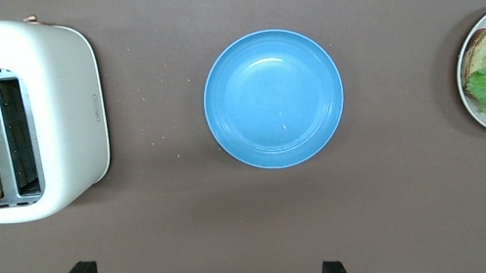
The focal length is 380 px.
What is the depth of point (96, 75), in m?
0.530
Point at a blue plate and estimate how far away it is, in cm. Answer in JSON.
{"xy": [274, 87], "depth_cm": 55.4}
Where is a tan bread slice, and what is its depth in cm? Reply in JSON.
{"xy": [485, 40], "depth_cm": 53.0}
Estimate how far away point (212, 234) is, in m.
0.598
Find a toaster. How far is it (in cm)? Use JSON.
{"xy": [32, 71], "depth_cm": 39.3}
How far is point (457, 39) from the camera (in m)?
0.554
